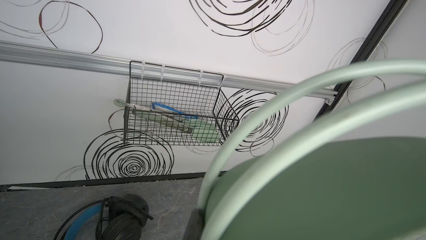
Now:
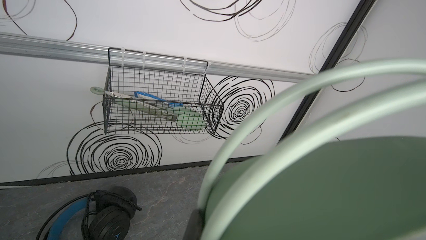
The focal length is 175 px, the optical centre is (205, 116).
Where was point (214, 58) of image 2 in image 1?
[229, 71]
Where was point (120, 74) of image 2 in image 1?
[139, 85]
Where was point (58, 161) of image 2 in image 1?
[75, 166]
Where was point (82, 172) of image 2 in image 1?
[97, 177]
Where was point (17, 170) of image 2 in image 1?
[38, 172]
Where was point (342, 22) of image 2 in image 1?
[361, 38]
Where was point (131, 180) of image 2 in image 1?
[143, 187]
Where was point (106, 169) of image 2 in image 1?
[120, 175]
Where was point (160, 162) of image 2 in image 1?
[172, 171]
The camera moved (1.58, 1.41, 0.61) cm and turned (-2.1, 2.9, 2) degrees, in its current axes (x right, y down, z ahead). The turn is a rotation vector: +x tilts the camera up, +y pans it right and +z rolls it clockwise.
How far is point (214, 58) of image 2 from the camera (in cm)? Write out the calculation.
Same point in image 1: (229, 71)
Lens distortion: small
Without the rotation = (229, 71) rotated by (2.1, -2.9, -2) degrees = (219, 64)
Parallax in y = 64 - 58 = 6 px, too small to triangulate
Depth by eye: about 55.5 cm
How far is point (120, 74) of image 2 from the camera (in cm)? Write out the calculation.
Same point in image 1: (139, 85)
Lens distortion: small
Without the rotation = (139, 85) rotated by (2.1, -2.9, -2) degrees = (127, 80)
Parallax in x = 127 - 120 = 7 px, too small to triangulate
Depth by eye: about 46.5 cm
